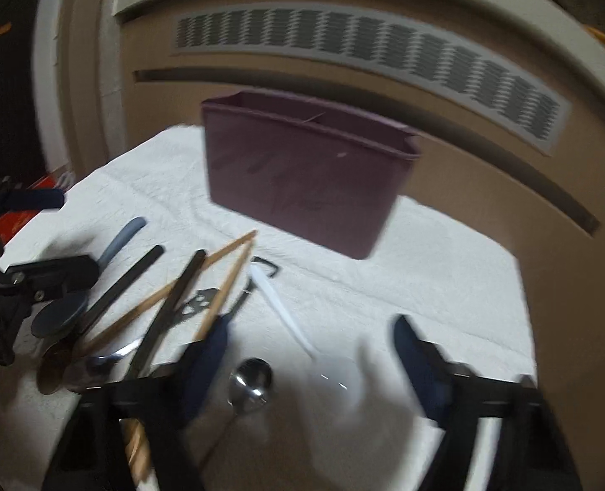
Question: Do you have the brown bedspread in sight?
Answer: no

Question: Can you see the steel spoon?
Answer: yes

Question: Give a pixel on the white spoon, and its distance along the optical axis in mm. If it isn't there, say None.
Answer: (337, 378), 148mm

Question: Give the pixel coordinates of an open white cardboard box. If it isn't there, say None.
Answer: None

